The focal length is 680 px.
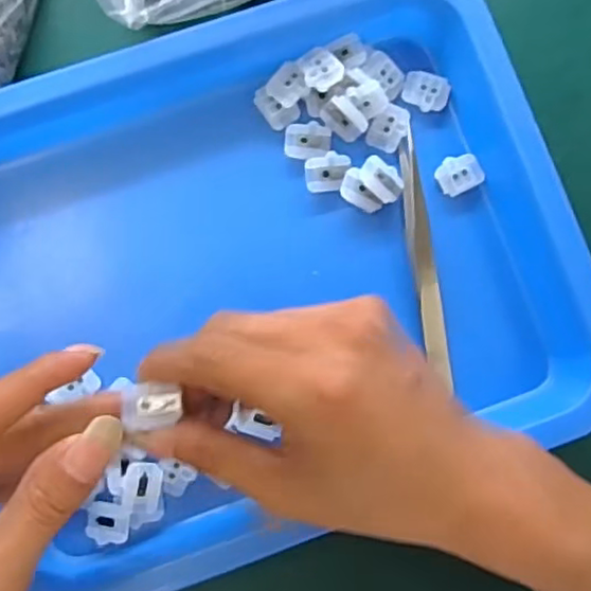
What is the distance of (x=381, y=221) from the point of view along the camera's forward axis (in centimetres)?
32.6

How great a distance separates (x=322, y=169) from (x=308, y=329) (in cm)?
12.4

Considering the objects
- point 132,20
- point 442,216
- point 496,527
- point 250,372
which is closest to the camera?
point 250,372

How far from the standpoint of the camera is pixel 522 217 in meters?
0.317

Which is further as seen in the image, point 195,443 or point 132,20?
point 132,20

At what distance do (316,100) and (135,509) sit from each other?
20.5 centimetres

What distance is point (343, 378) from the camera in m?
0.205

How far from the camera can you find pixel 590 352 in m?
0.300

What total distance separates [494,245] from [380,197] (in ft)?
0.195

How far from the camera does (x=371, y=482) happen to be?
21.5cm

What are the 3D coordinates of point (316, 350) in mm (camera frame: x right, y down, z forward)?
(6, 17, 212)

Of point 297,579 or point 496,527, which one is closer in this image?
point 496,527

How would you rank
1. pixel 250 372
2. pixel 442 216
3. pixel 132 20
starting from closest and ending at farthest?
pixel 250 372, pixel 132 20, pixel 442 216

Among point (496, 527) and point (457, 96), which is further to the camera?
point (457, 96)

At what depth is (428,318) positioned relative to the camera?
314mm

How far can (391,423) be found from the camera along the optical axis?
208 millimetres

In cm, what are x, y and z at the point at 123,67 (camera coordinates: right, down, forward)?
(-8.0, -10.6, 31.8)

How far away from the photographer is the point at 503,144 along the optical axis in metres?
0.319

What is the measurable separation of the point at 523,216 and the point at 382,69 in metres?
0.096

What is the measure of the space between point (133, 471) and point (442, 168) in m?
0.198

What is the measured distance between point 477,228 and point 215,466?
175 millimetres

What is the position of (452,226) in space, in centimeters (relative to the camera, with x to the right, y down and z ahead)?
(7.5, -3.3, 32.9)

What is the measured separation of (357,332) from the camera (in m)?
0.216
